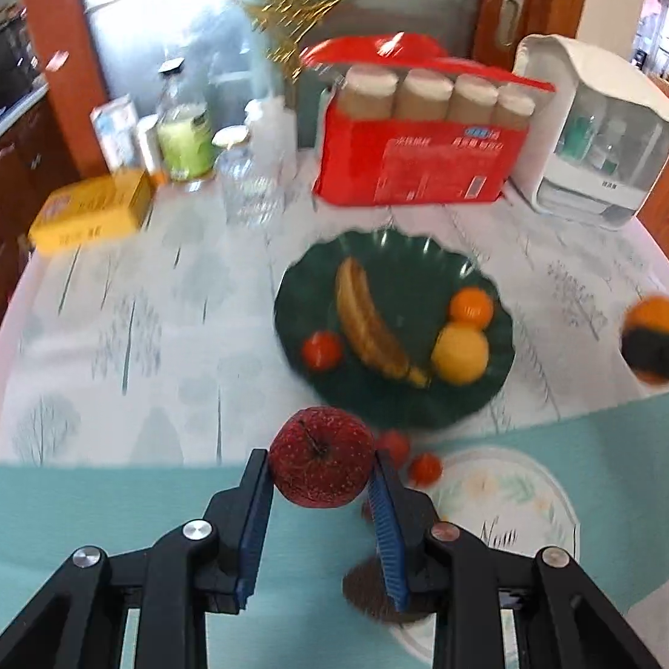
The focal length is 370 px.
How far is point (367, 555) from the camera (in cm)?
26.9
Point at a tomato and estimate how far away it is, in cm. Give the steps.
Pixel: (322, 351)
Opposite edges: (301, 351), (342, 351)
Size in the image = 342 - 301 = 41 px
True size ≈ 3.6 cm
Depth = focal length · true size / size in the image = 370 · 3.6 / 41 = 32.5 cm
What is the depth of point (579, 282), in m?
0.42
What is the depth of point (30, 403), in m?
0.33
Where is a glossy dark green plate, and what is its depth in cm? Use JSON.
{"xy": [412, 274], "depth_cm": 39.8}
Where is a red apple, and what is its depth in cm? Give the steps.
Pixel: (322, 455)
Opposite edges: (268, 457), (374, 457)
Size in the image = 374 - 268 = 106 px
True size ≈ 3.1 cm
Depth = focal length · true size / size in the image = 370 · 3.1 / 106 = 10.8 cm
